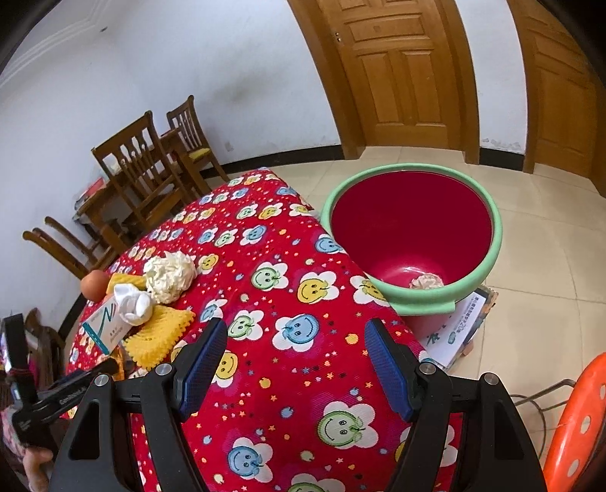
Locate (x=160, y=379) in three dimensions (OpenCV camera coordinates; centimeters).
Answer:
(-4.8, 4.5, 5.9)

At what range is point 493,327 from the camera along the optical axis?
545 mm

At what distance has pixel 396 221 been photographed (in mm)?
416

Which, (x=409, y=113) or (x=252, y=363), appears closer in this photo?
(x=252, y=363)

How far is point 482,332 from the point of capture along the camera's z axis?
1.816 ft

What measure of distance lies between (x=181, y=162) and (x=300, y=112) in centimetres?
91.9

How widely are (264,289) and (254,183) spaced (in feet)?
0.898

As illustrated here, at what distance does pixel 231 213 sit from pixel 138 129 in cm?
109.4

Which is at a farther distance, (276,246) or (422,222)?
(422,222)

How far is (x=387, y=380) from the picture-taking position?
0.076m

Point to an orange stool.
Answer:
[574,422]

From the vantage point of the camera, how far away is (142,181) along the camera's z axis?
110.1cm

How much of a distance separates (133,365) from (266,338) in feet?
0.602

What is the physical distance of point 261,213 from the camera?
0.340m

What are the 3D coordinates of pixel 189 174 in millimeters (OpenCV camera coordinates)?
(-760, -490, 1414)

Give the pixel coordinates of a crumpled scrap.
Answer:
(427, 283)

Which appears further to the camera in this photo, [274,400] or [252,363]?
[252,363]

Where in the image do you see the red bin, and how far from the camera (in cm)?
[414, 235], 42.9 cm

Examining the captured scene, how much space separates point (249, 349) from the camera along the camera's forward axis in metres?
0.180

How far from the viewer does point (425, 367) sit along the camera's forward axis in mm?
69
